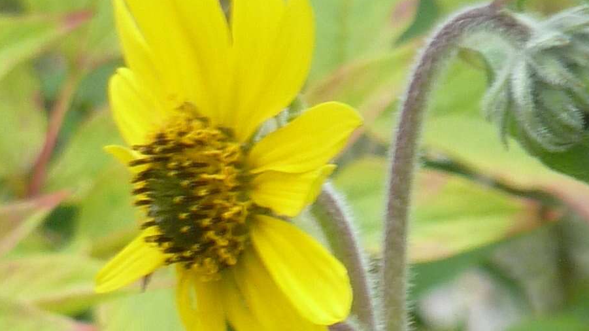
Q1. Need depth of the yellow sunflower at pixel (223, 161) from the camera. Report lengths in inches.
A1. 14.2 in

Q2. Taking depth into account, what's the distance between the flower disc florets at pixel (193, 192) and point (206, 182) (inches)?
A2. 0.2 in

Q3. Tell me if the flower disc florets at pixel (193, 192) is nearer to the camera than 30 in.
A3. Yes

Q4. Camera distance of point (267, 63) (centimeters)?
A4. 35.4 cm

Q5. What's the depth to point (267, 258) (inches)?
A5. 14.0 in

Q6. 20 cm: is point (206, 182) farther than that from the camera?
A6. Yes

